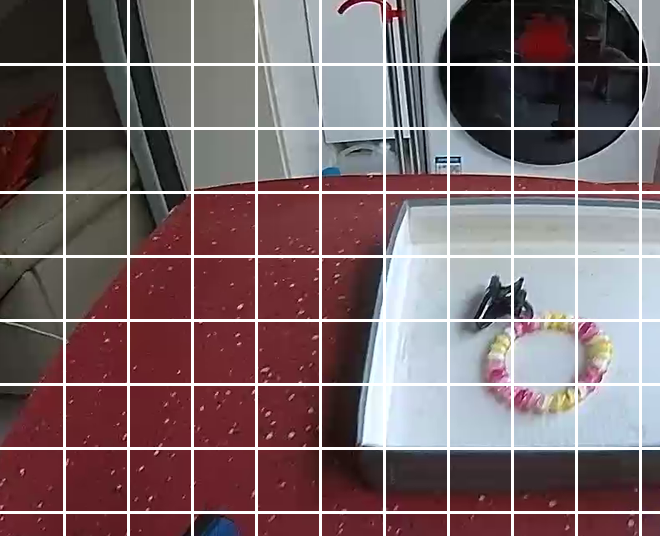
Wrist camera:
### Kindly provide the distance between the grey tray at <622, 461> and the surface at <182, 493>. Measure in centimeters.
From the grey tray at <622, 461> to the surface at <182, 493> it is 20.8 cm.

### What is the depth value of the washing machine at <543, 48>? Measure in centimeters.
The distance from the camera to the washing machine at <543, 48> is 104.2 cm.

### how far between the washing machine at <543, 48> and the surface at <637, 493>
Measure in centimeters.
Measured in 3D, the distance from the washing machine at <543, 48> to the surface at <637, 493> is 111.2 cm.

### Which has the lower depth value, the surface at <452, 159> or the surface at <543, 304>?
The surface at <452, 159> and the surface at <543, 304> differ in depth, and the closer of them is the surface at <543, 304>.

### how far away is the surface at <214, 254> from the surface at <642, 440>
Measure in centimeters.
The 3D distance between the surface at <642, 440> and the surface at <214, 254> comes to 34.9 cm.

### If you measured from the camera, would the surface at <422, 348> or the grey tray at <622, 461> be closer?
In the comparison between the surface at <422, 348> and the grey tray at <622, 461>, the closer to the camera is the grey tray at <622, 461>.

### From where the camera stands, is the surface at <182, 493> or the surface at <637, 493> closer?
The nearer to the camera, of the surface at <182, 493> and the surface at <637, 493>, is the surface at <637, 493>.

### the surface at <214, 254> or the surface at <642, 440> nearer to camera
Comparing the surface at <214, 254> and the surface at <642, 440>, the smaller distance from the camera belongs to the surface at <642, 440>.

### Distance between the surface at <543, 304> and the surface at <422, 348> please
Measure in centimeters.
A straight line from the surface at <543, 304> to the surface at <422, 348> would be 8.0 cm long.

